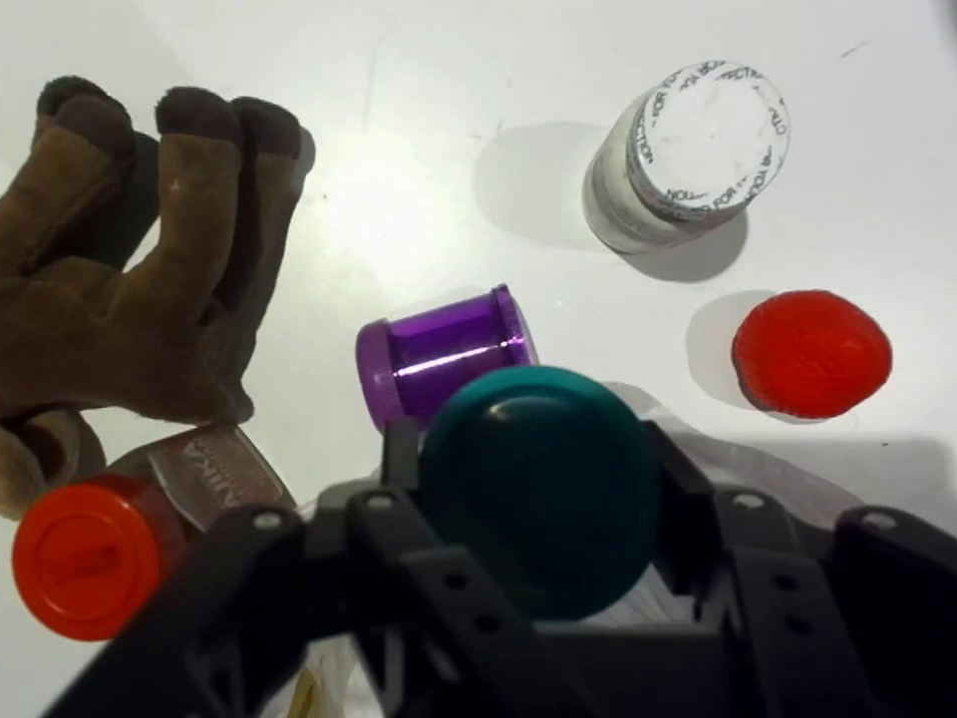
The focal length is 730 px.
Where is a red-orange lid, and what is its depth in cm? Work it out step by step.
Location: (100, 539)
Endpoints: (37, 617), (145, 484)
Apparent span = sqrt((145 - 37)**2 + (617 - 484)**2) = 171 px
Actual span ~ 4.5 cm
Distance from the camera = focal length * actual span / apparent span = 730 * 4.5 / 171 = 19.2 cm
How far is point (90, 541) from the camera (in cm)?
19.7
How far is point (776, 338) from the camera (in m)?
0.24
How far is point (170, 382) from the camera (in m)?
0.27
